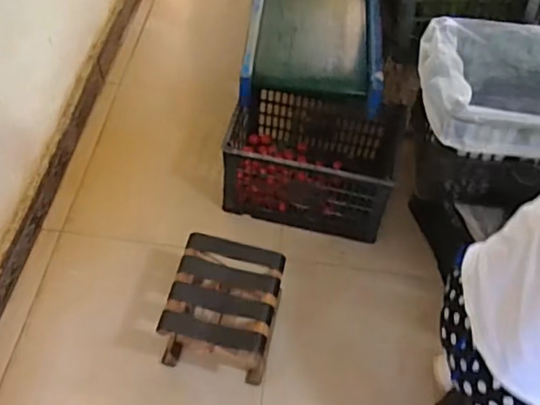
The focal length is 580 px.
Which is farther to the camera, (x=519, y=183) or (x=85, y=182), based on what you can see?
(x=85, y=182)

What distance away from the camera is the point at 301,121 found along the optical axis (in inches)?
61.89

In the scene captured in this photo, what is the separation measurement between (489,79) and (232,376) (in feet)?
2.903

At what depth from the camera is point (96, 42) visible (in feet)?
5.669

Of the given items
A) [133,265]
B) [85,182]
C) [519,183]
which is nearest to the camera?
[519,183]

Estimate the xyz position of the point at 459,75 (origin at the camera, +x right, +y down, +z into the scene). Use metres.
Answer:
(0.385, -0.257, 1.166)

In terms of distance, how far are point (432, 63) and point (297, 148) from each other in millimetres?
512

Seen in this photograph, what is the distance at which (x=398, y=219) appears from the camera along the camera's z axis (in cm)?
153.8

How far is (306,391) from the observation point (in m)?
1.263

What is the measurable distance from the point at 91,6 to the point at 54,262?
2.505ft

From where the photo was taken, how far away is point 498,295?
0.893 m

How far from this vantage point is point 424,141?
130.4cm

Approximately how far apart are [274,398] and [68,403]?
0.439 metres

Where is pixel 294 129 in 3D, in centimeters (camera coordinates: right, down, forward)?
(6.6, -20.2, 158.5)

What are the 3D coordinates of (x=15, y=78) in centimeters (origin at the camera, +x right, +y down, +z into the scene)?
(-57.4, -28.0, 129.9)

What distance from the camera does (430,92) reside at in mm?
1166

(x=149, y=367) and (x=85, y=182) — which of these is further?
(x=85, y=182)

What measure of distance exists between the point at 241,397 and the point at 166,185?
60.2cm

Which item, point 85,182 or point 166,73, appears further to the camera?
point 166,73

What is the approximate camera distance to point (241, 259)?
1281mm

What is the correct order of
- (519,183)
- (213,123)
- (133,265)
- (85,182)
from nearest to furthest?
(519,183) → (133,265) → (85,182) → (213,123)

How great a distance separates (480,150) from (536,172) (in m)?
0.128

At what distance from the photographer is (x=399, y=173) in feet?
5.055
